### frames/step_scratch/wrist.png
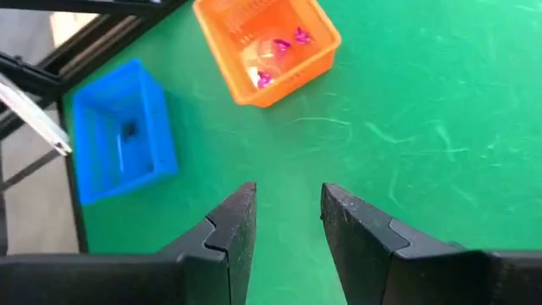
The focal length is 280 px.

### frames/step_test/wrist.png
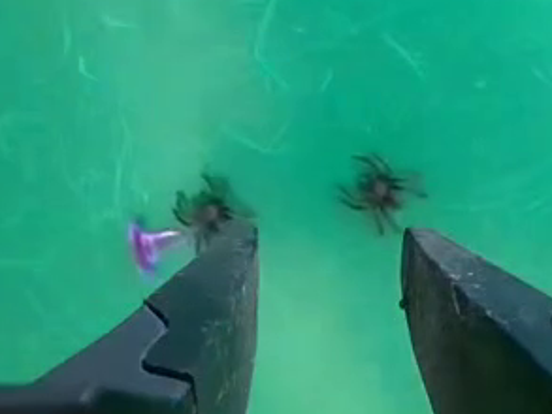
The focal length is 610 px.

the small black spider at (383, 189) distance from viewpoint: 24.6 cm
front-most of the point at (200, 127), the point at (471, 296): the point at (471, 296)
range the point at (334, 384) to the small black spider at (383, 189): 8.2 cm
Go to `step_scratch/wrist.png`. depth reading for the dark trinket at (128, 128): 38.6 cm
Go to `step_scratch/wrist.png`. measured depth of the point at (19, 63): 39.7 cm
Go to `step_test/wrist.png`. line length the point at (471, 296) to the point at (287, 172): 17.3 cm
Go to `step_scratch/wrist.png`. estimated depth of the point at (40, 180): 44.0 cm
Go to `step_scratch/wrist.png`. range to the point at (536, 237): 21.5 cm
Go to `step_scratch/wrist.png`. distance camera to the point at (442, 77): 26.3 cm
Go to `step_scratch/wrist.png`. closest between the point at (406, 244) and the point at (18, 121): the point at (406, 244)
